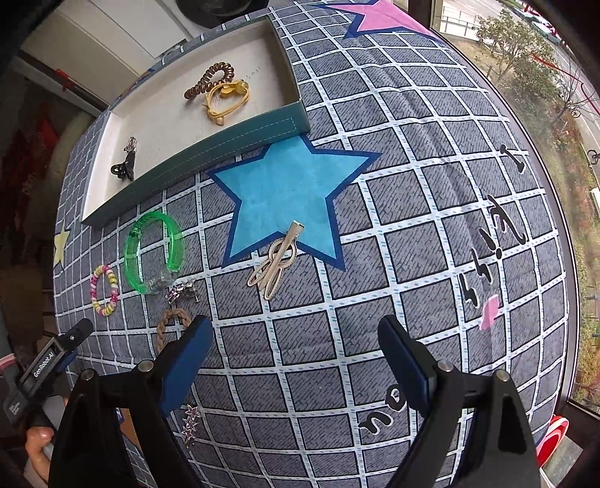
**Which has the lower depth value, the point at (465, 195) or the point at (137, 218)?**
the point at (465, 195)

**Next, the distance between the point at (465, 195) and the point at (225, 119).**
8.4 in

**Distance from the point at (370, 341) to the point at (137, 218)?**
9.7 in

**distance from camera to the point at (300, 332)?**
5.7 in

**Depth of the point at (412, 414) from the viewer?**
4.7 in

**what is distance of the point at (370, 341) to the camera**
5.3 in

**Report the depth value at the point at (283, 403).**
5.6 in

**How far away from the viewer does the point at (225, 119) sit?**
7.2 in

